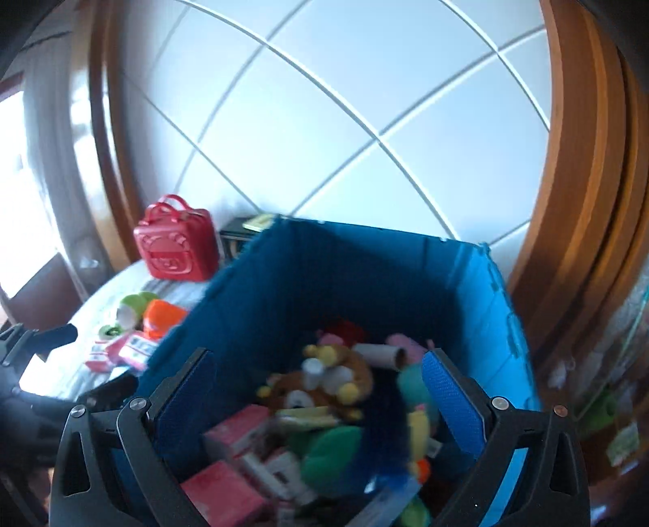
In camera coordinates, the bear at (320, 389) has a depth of 13.3 in.
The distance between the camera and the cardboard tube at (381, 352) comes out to 16.0 in.
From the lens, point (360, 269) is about 19.3 in away.
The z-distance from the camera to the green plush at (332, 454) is 8.7 in.
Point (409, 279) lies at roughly 18.5 in from the camera.
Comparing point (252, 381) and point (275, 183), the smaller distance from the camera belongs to point (252, 381).
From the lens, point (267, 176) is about 27.7 in away.
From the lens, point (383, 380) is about 15.4 in away.
